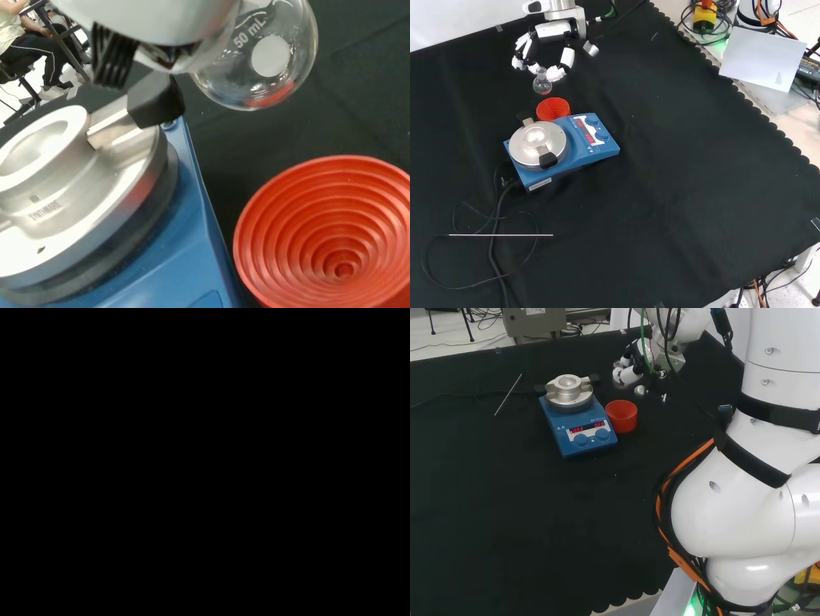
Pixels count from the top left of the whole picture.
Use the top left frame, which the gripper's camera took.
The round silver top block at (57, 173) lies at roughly 8.5 inches from the camera.
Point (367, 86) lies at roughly 13.5 inches from the camera.
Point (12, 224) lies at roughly 9.3 inches from the camera.
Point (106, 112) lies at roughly 9.4 inches from the camera.
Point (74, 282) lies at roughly 8.3 inches from the camera.
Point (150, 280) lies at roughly 8.0 inches from the camera.
